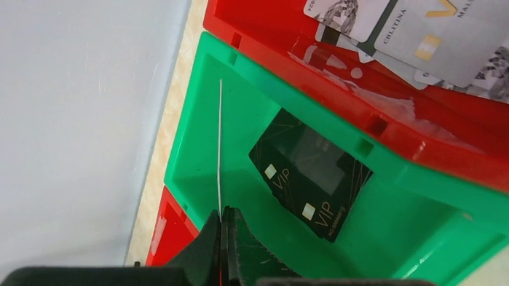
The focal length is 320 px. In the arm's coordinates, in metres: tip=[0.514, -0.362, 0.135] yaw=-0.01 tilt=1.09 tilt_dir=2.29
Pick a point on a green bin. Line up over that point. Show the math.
Green bin: pixel (420, 223)
Spot straight below the gripper: (344, 190)
Error right in the image ≈ 0.046 m
Error up in the image ≈ -0.012 m
Image right, in the arm's axes = (cos(yaw), sin(yaw)) = (cos(-0.01), sin(-0.01)) = (1.000, -0.010)
Image up, in the arm's axes = (-sin(yaw), cos(yaw)) = (0.010, 1.000)
Move = error right × image right + error up × image up = 0.046 × (1.000, -0.010) + (-0.012) × (0.010, 1.000) = (0.046, -0.012) m
Target = tip + move = (0.514, -0.362) + (0.046, -0.012) = (0.560, -0.374) m
Distance to move = √(0.046² + (-0.012)²) = 0.048 m
Lined up before the move (within 0.02 m)? 0.048 ≥ 0.02, so no
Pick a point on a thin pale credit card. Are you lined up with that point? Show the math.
Thin pale credit card: pixel (441, 34)
Spot straight below the gripper: (344, 190)
Error right in the image ≈ 0.050 m
Error up in the image ≈ 0.088 m
Image right, in the arm's axes = (cos(yaw), sin(yaw)) = (cos(-0.01), sin(-0.01)) = (1.000, -0.010)
Image up, in the arm's axes = (-sin(yaw), cos(yaw)) = (0.010, 1.000)
Move = error right × image right + error up × image up = 0.050 × (1.000, -0.010) + 0.088 × (0.010, 1.000) = (0.051, 0.087) m
Target = tip + move = (0.514, -0.362) + (0.051, 0.087) = (0.565, -0.275) m
Distance to move = √(0.051² + 0.087²) = 0.101 m
Lined up (within 0.02 m)? 0.101 ≥ 0.02, so no
